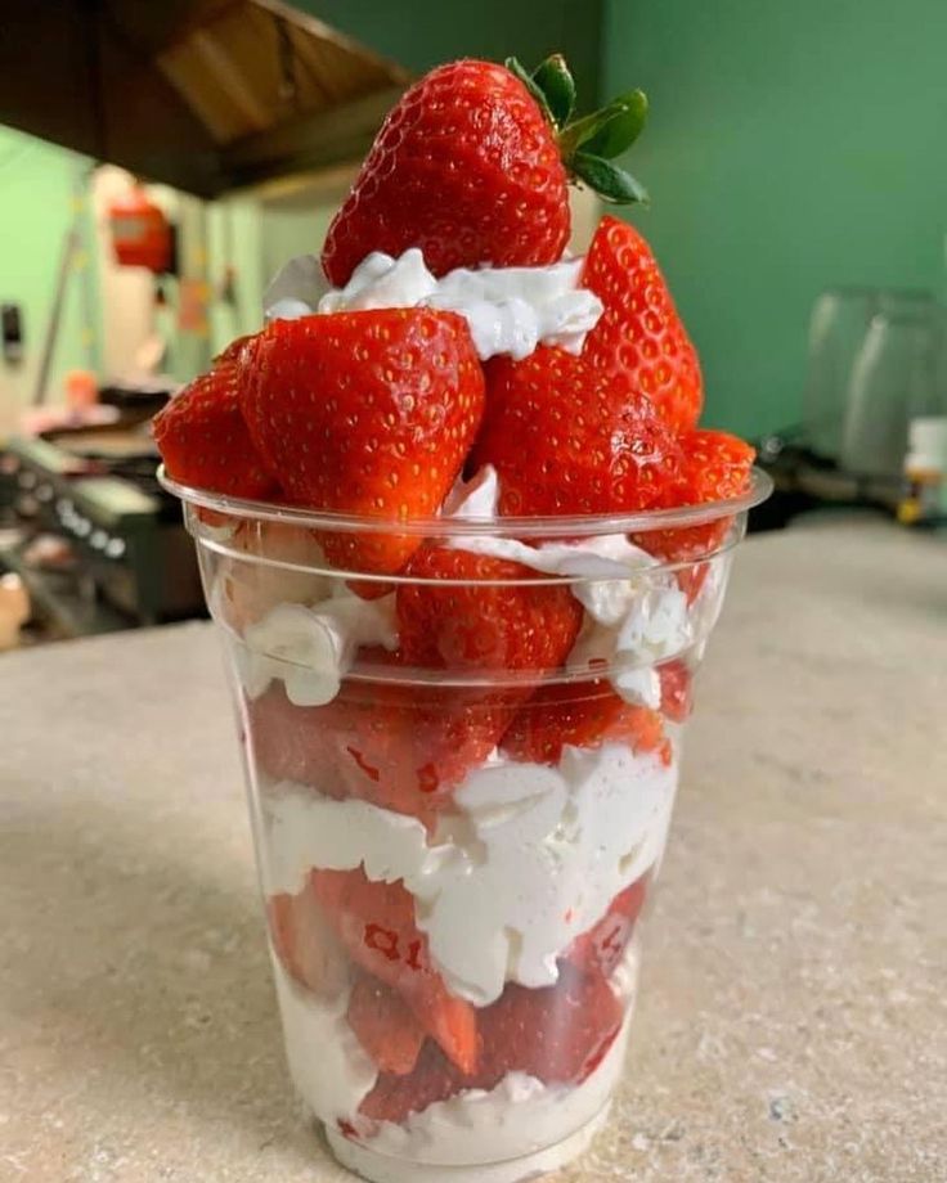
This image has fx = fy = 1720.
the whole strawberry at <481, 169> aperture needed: 3.7 centimetres
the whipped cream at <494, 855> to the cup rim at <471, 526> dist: 5.7 centimetres
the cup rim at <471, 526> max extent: 9.2 centimetres
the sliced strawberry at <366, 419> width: 4.0 centimetres
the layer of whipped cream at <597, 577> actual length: 7.8 centimetres
